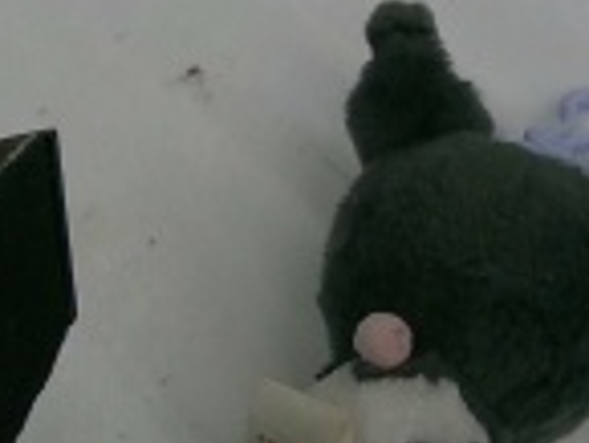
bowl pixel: not visible
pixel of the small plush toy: (x=489, y=270)
